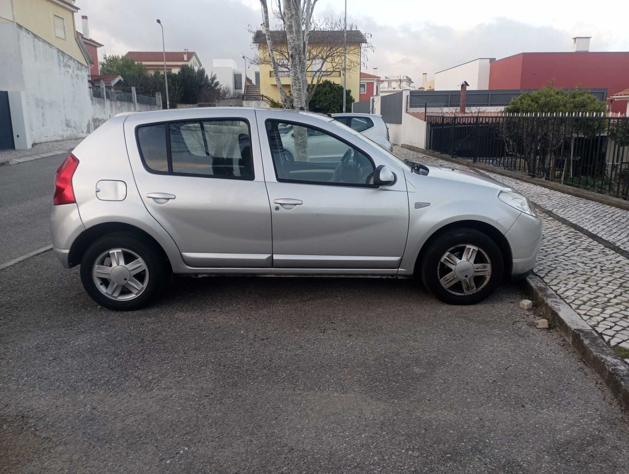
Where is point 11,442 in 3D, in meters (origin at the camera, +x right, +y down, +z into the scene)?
(-1.63, 1.10, 2.99)

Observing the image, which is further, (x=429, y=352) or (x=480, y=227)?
(x=480, y=227)

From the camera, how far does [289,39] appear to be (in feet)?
33.9

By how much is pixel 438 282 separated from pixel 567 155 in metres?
8.50

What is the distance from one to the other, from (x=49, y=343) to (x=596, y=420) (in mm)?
3815

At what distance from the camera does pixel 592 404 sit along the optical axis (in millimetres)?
3373

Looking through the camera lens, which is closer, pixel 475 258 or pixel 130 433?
pixel 130 433

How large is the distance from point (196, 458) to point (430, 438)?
4.11ft

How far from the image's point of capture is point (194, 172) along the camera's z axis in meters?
4.80

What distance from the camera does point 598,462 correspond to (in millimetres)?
2818

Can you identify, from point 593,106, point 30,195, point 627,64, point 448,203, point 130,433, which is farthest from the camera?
point 627,64

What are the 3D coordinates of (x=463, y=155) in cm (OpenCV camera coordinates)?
(495, -273, 1850)

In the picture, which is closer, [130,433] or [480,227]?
[130,433]

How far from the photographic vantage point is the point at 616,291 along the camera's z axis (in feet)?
16.6

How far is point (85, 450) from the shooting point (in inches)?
115

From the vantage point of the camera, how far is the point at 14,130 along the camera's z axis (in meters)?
22.3

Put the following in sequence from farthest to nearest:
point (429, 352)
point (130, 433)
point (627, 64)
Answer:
point (627, 64)
point (429, 352)
point (130, 433)

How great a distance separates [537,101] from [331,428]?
21018 mm

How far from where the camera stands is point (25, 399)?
343cm

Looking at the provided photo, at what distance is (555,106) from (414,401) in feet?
65.6

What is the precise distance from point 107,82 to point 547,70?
40.1 meters

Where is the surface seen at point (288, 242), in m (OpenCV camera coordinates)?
(-0.23, 0.05, 4.81)

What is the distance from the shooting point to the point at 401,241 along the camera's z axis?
482 cm
